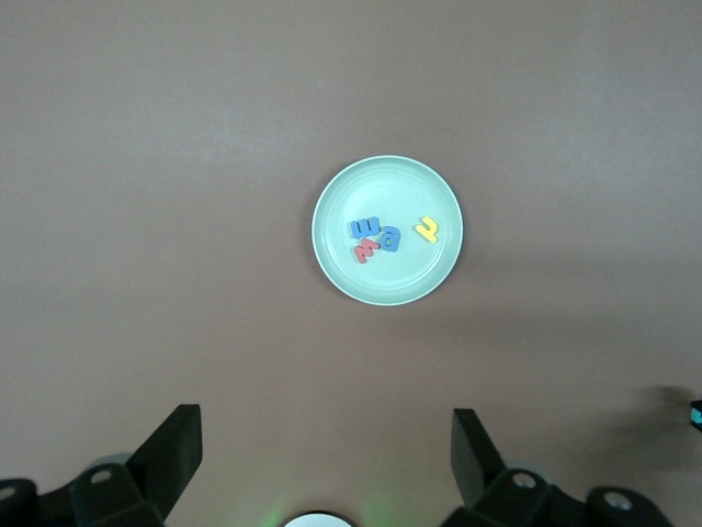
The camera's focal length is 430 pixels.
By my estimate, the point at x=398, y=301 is 0.581 m from the camera.
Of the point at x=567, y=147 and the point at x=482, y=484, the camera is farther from the point at x=567, y=147.
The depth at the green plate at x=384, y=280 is 0.594 m.
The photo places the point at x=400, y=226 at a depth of 0.582 m.
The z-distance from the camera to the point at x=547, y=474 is 0.652 m.
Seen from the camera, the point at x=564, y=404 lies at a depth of 0.632 m.
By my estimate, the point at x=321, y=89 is 0.555 m from the camera.
